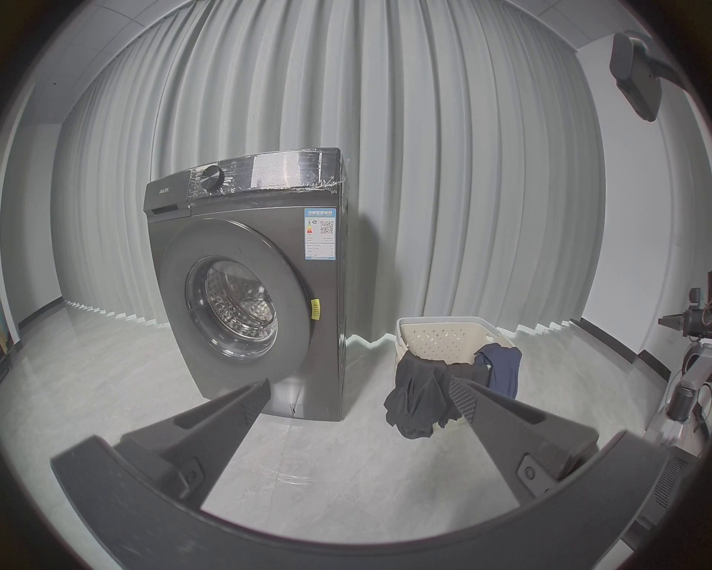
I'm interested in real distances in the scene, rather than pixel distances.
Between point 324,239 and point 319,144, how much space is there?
28.67 inches

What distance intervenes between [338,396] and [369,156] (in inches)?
40.31

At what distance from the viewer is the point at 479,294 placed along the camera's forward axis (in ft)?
3.392

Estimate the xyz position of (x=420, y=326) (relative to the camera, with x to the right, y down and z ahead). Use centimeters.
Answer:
(25.0, 15.9, 70.8)

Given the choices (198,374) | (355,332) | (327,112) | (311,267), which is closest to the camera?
(311,267)

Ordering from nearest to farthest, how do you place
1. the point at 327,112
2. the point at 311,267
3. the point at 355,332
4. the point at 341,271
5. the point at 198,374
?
1. the point at 311,267
2. the point at 341,271
3. the point at 198,374
4. the point at 327,112
5. the point at 355,332

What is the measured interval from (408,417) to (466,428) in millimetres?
352

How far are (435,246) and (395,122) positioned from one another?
0.675 m

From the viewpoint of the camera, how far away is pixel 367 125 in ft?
2.584

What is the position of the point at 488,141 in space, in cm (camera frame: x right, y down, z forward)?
(73.0, -78.1, 77.0)

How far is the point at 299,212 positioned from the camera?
1.264 ft

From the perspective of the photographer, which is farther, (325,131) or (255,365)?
(325,131)

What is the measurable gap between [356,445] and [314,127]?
52.94 inches

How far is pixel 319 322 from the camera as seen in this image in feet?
1.546

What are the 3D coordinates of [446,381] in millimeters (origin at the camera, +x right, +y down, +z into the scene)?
(246, 261, 458)

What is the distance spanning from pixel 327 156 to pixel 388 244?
64.8 cm

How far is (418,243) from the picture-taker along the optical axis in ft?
3.106

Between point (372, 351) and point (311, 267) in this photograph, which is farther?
point (372, 351)

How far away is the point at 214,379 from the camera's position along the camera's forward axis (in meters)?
0.562

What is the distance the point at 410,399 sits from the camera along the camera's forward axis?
47.2cm

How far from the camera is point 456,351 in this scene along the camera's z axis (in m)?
0.749

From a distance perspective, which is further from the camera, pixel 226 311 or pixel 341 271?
pixel 226 311

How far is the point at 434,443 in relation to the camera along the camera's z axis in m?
0.531
